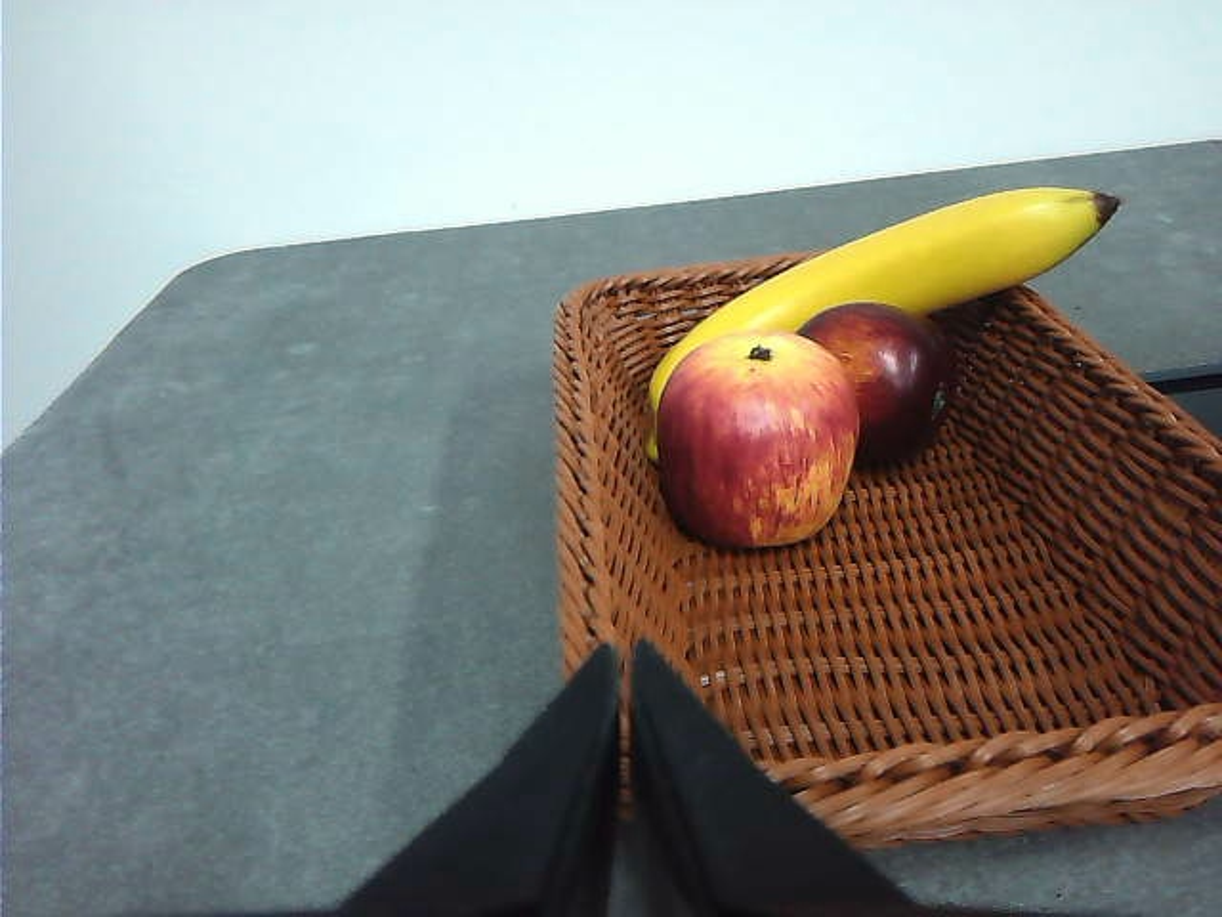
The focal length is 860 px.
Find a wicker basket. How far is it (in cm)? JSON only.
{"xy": [986, 654], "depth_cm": 26.4}
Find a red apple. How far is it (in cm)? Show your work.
Position in the image: (757, 409)
Edges: (757, 335), (757, 545)
Size in pixels = 545 - 335 = 210 px
Actual size ≈ 7.2 cm
Depth = focal length · actual size / size in pixels = 860 · 7.2 / 210 = 29.5 cm
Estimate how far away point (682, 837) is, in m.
0.079
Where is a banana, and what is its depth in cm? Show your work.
Position in the image: (978, 247)
Edges: (665, 356), (1114, 198)
Size in pixels = √((1114 - 665)² + (356 - 198)²) = 476 px
Actual size ≈ 18.0 cm
Depth = focal length · actual size / size in pixels = 860 · 18.0 / 476 = 32.5 cm
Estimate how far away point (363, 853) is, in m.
0.234
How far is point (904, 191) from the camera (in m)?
0.680
